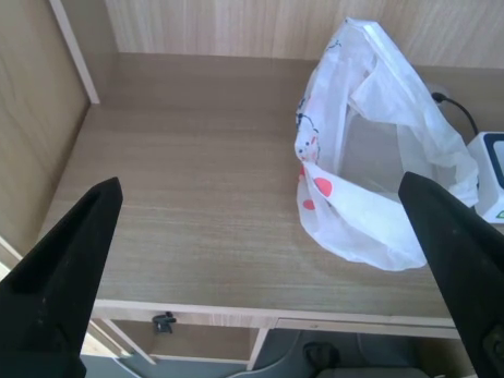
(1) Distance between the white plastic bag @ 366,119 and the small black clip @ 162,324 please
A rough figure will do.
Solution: About 43 cm apart.
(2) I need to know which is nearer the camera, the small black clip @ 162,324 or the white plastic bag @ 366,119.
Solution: The small black clip is nearer.
